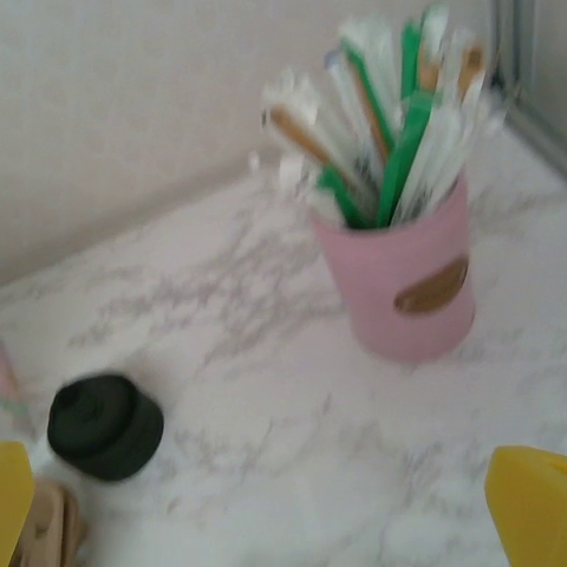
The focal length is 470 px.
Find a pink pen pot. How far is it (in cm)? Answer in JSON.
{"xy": [402, 278], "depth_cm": 29.7}
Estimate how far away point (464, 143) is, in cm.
22.5
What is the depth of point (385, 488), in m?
0.331
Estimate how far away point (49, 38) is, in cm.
48.3
